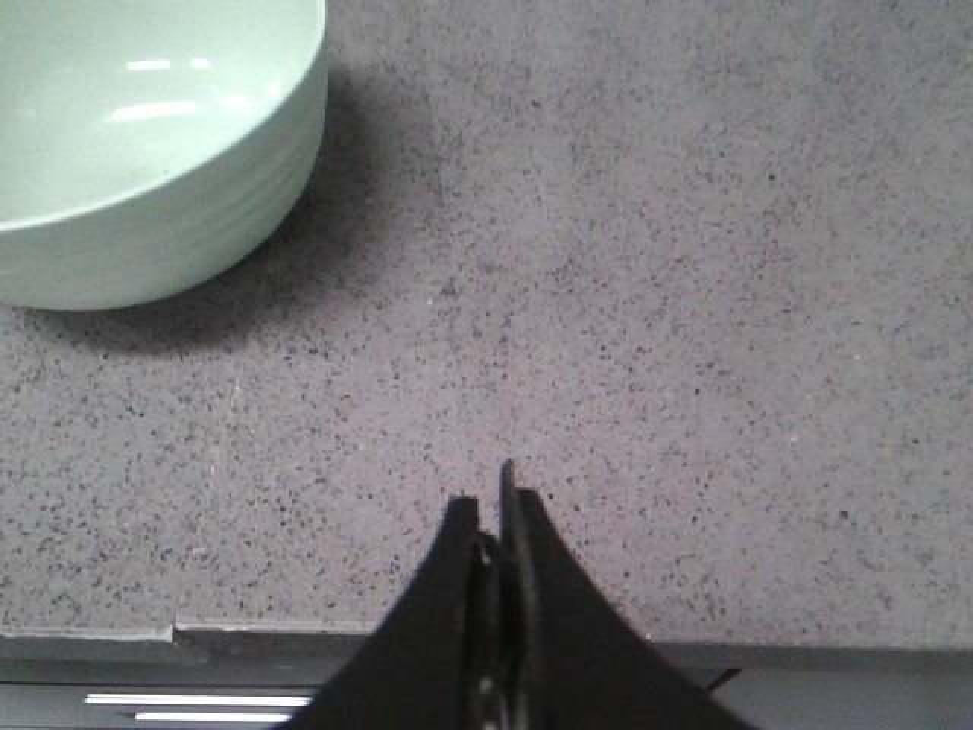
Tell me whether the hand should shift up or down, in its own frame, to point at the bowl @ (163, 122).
up

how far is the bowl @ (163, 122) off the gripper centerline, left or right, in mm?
163 millimetres left

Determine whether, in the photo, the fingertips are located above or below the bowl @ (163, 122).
below

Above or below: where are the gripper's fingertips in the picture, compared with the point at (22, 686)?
above

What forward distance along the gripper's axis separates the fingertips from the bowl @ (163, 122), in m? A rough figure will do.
0.29 metres

